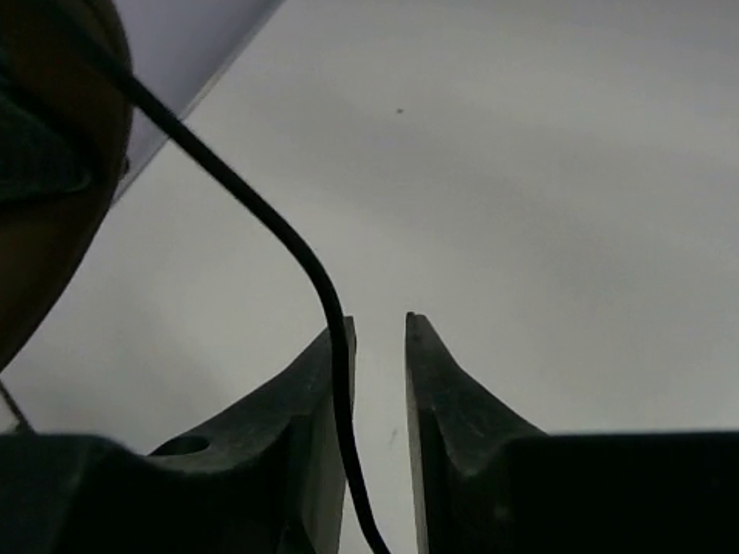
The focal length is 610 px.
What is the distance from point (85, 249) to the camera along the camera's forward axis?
173 millimetres

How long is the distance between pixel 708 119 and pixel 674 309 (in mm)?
142

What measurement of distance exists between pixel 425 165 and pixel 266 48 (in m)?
0.293

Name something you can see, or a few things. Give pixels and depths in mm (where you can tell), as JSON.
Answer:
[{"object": "headphones", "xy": [13, 230], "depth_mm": 168}, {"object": "thin black cord", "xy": [244, 193]}]

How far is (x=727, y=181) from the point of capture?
36.9 centimetres

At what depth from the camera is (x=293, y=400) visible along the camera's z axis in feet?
0.306

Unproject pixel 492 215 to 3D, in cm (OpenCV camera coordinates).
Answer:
(9.0, -4.5, 43.8)

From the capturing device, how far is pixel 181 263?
22.36 inches

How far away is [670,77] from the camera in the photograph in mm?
421

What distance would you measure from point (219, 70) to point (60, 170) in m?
0.596

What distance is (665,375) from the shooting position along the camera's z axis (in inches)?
13.25

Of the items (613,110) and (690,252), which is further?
(613,110)

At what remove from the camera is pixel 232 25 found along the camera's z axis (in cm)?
74.3

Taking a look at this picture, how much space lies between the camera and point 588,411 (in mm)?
348

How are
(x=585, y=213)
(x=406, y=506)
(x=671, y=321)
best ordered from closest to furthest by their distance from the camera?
(x=671, y=321), (x=406, y=506), (x=585, y=213)

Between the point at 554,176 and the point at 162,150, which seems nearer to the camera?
the point at 554,176

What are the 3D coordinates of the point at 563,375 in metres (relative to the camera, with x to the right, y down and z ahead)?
(0.117, 0.059, 0.363)

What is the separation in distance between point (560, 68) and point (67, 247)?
1.355 ft
